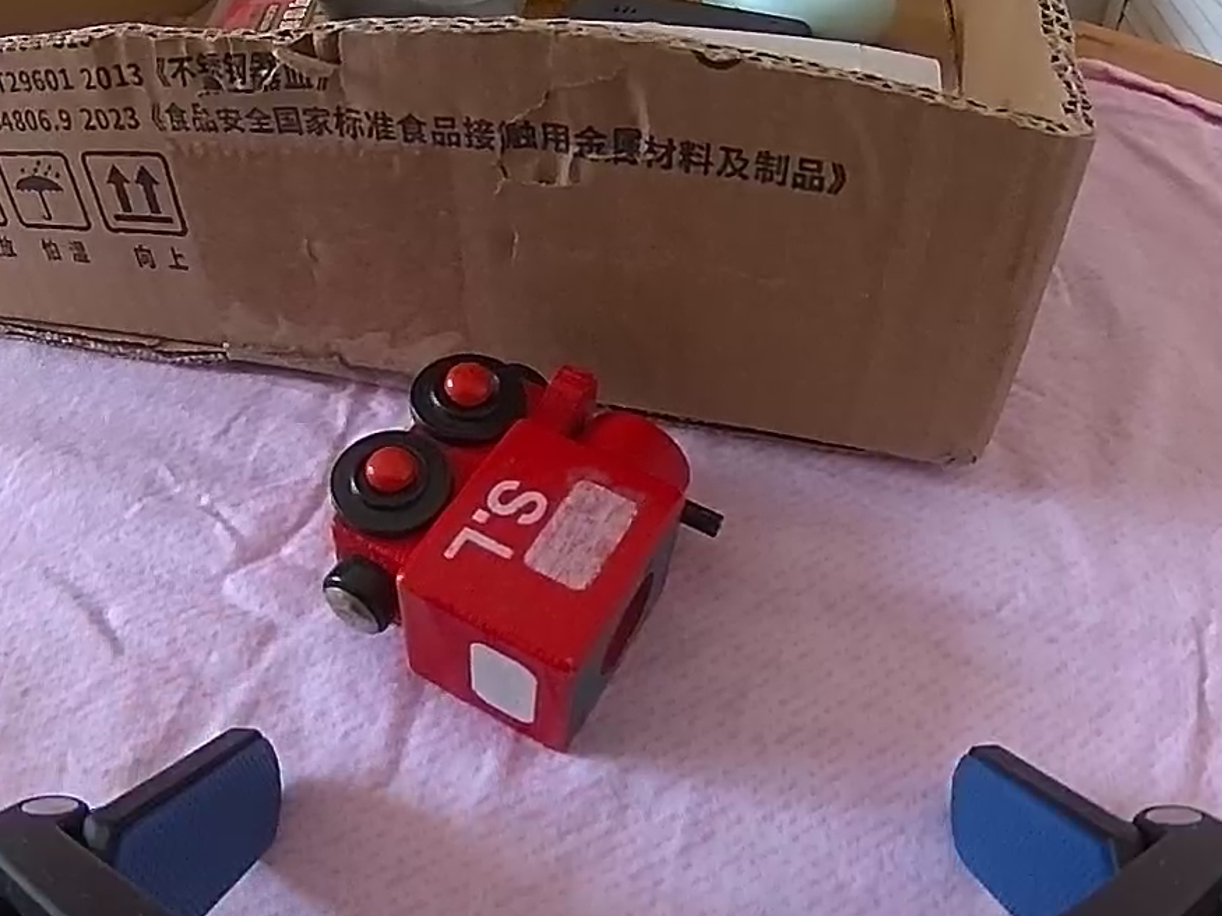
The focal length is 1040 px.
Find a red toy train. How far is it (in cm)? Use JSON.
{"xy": [516, 528], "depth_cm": 14.9}
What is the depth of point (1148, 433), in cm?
20.2
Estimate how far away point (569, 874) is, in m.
0.143
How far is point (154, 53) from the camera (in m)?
0.152
